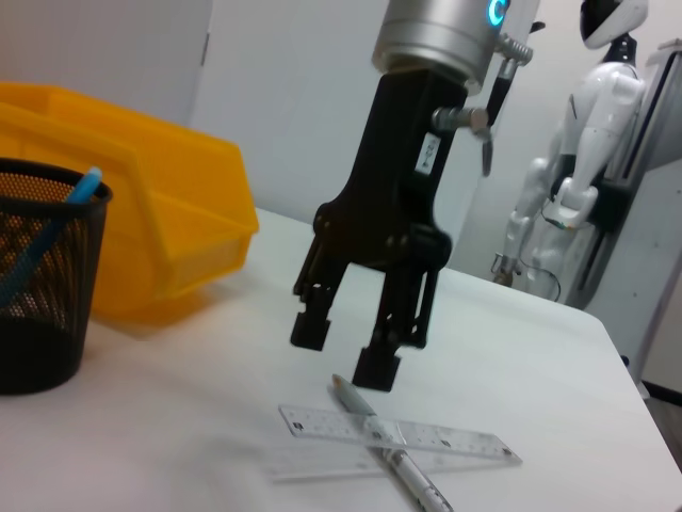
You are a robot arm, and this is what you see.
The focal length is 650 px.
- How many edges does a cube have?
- Twelve
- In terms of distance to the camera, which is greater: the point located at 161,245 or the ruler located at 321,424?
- The point located at 161,245 is deeper.
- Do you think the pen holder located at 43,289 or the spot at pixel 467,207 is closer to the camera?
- The pen holder located at 43,289 is closest.
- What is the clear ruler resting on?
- A pen
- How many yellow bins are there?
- One
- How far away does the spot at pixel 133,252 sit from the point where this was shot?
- That's 16.5 inches.
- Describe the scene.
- A robot gripper with black fingers hangs over a white table, above a pen and a clear ruler that cross each other. On the left are a yellow plastic bin and a black mesh cup with a blue pen-like item in it. A white robot arm stands in the background on the right.
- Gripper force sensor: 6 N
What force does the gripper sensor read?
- 6 N
